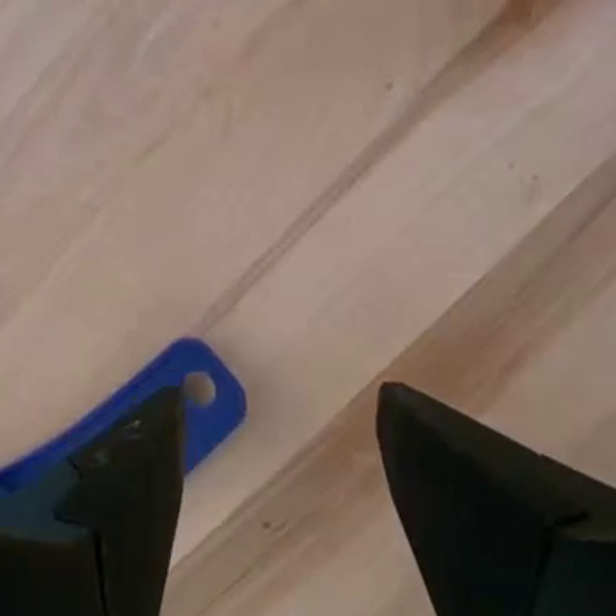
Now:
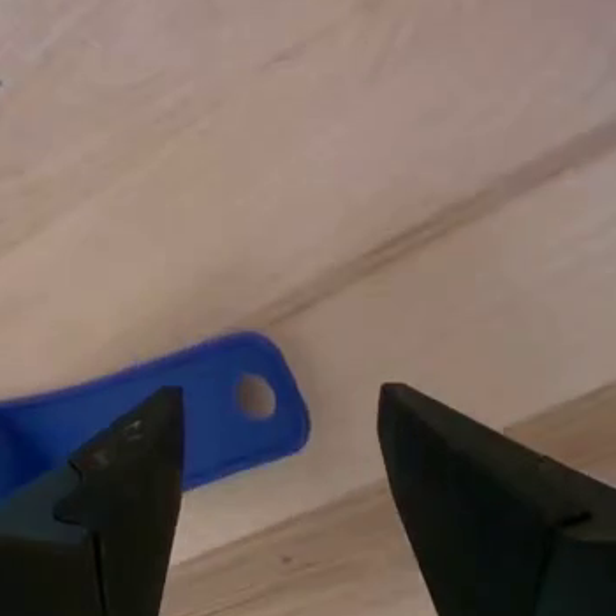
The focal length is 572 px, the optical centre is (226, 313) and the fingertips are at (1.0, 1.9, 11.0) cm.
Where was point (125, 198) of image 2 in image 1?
[69, 273]
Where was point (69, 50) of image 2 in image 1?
[3, 177]
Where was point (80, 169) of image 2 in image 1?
[29, 262]
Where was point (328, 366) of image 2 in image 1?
[252, 353]
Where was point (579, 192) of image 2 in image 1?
[383, 179]
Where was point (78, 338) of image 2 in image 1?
[57, 393]
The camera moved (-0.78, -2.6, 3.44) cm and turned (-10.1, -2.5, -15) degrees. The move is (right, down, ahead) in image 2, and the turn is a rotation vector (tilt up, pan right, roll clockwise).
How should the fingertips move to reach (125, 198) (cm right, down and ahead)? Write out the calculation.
Match in image 1: (69, 273)
Lens distortion: small
With the camera's turn undone = (69, 273) rotated by (10.1, 2.5, 15) degrees = (120, 134)
Shift in y = 134 − 198 = -64 px
Pixels from centre = 134 − 313 = -179 px
Depth = (focal length × move down − pixels from centre × move ahead) ÷ shift = (572 × (-2.6) − (-179) × 3.44) ÷ (-64) = (-1487.2 − (-615.76)) ÷ (-64) = -871.44 ÷ (-64) = 13.6 cm
Right of the camera = (x − centre x) × depth ÷ focal length = (125 − 226) × 13.6 ÷ 572 = -2.4 cm
Down from the camera = (y − centre y) × depth ÷ focal length = (198 − 313) × 13.6 ÷ 572 = -2.7 cm
Offset = (right, down, depth) − fingertips = (-2.4, -2.7, 13.6) − (1.0, 1.9, 11.0) = (-3.4, -4.6, 2.6) cm
Is that point where the fingertips would close? no
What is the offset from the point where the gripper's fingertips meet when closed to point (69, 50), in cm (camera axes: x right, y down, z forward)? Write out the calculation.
Match in image 1: (3, 177)
Lens distortion: small
With the camera's turn undone = (3, 177) rotated by (10.1, 2.5, 15) degrees = (75, 14)
Shift in y = 14 − 50 = -36 px
Pixels from centre = 14 − 313 = -299 px
Depth = (focal length × move down − pixels from centre × move ahead) ÷ shift = (572 × (-2.6) − (-299) × 3.44) ÷ (-36) = (-1487.2 − (-1028.56)) ÷ (-36) = -458.64 ÷ (-36) = 12.7 cm
Right of the camera = (x − centre x) × depth ÷ focal length = (69 − 226) × 12.7 ÷ 572 = -3.5 cm
Down from the camera = (y − centre y) × depth ÷ focal length = (50 − 313) × 12.7 ÷ 572 = -5.8 cm
Offset = (right, down, depth) − fingertips = (-3.5, -5.8, 12.7) − (1.0, 1.9, 11.0) = (-4.5, -7.7, 1.7) cm
Is that point where the fingertips would close? no
